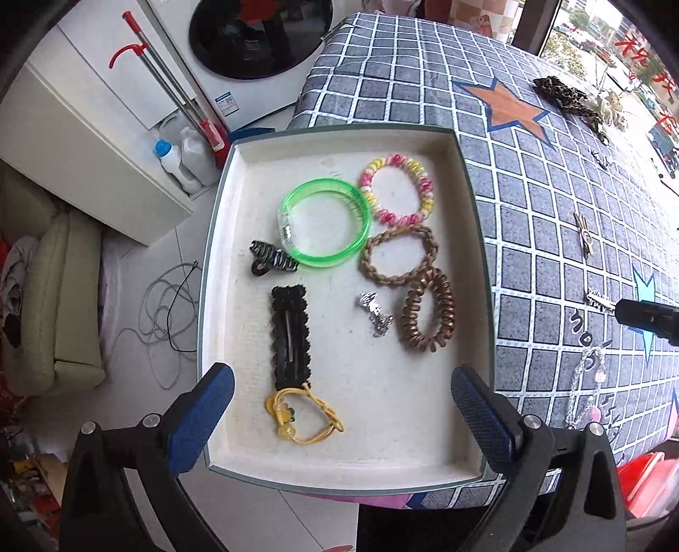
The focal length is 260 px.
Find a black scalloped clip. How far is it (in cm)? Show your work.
Position in the image: (291, 330)
Opposite edges: (290, 287), (292, 387)
Size in pixels = √((292 - 290)² + (387 - 287)²) = 100 px
Physical size ≈ 7.7 cm
Depth = focal length · physical size / size in pixels = 260 · 7.7 / 100 = 20.0 cm
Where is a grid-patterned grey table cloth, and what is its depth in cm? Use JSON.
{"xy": [382, 68], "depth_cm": 25.8}
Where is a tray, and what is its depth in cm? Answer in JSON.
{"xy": [406, 439], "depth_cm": 17.7}
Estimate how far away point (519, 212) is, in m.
0.208
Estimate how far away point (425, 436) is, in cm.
17.6
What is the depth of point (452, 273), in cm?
19.9
